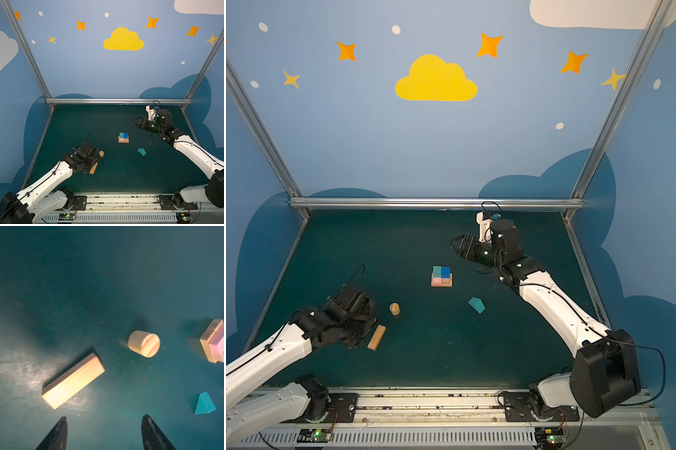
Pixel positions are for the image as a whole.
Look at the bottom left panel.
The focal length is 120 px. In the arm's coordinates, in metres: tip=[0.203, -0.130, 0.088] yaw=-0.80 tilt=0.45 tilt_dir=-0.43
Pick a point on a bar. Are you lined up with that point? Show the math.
Bar: pixel (72, 381)
Spot straight below the gripper: (82, 378)
Gap right in the image ≈ -0.011 m
Gap up in the image ≈ -0.001 m
Image right, in the arm's axes = (cos(yaw), sin(yaw)) = (cos(-0.80), sin(-0.80)) = (0.697, -0.717)
Image up, in the arm's axes = (-sin(yaw), cos(yaw)) = (0.717, 0.697)
Move = gap right × image right + gap up × image up = -0.011 × (0.697, -0.717) + (-0.001) × (0.717, 0.697) = (-0.008, 0.007) m
Target = tip + move = (0.203, -0.130) + (-0.008, 0.007) = (0.195, -0.123) m
Distance to move = √((-0.008)² + 0.007²) = 0.011 m
Lined up (within 0.02 m)? 0.011 < 0.02, so yes
